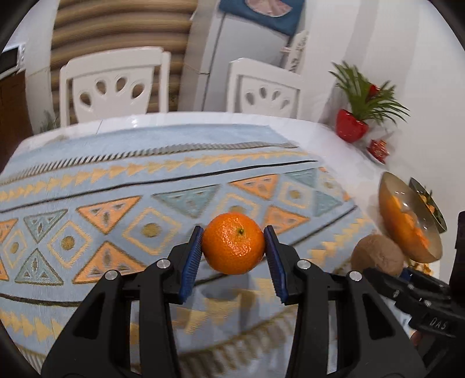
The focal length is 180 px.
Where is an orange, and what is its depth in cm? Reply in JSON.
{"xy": [233, 240], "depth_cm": 10.0}
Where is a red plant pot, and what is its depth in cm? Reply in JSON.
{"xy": [351, 129], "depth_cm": 58.2}
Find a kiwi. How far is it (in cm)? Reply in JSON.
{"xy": [375, 251], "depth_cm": 11.1}
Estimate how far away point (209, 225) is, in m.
0.113
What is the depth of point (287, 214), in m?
0.227
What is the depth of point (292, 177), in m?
0.286
